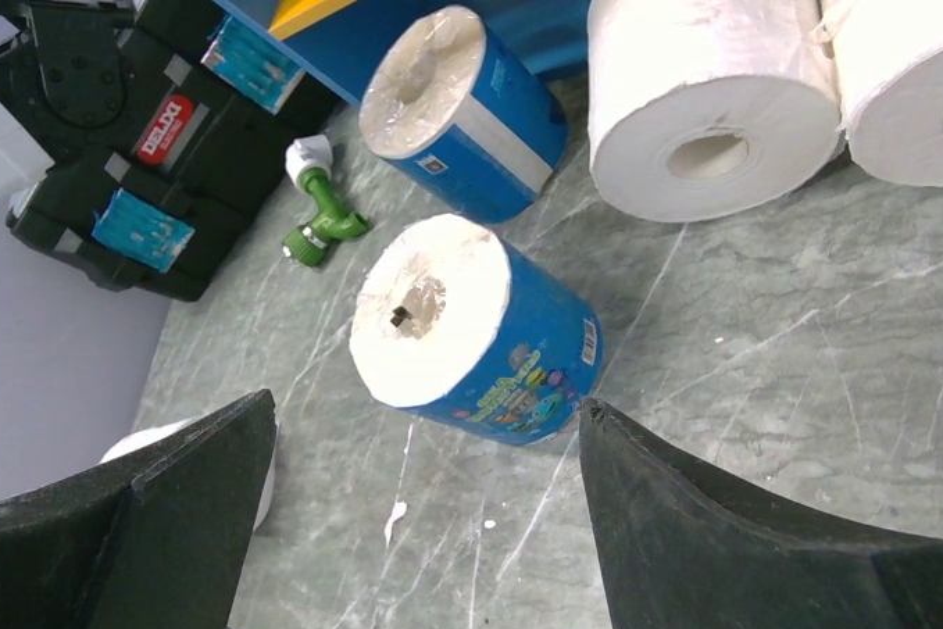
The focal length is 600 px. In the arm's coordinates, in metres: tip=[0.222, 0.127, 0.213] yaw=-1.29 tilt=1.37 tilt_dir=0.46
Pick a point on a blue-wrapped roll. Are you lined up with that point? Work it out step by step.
Blue-wrapped roll: at (513, 354)
Where the gripper would land if it went straight down: (718, 506)
Gap right in the picture ≈ -0.058 m
Gap up in the picture ≈ 0.070 m
Picture right, in the arm's axes = (cos(yaw), sin(yaw)) = (cos(-1.29), sin(-1.29)) = (0.277, -0.961)
Picture up, in the arm's axes = (-sin(yaw), cos(yaw)) = (0.961, 0.277)
Move = gap right * picture right + gap up * picture up = -0.058 * (0.277, -0.961) + 0.070 * (0.961, 0.277) = (0.051, 0.075) m
New position = tip + move = (0.222, 0.127) + (0.051, 0.075) = (0.273, 0.202) m
Distance to move = sqrt(0.051^2 + 0.075^2) = 0.091 m
Lined up (within 0.02 m)? 0.091 >= 0.02, so no
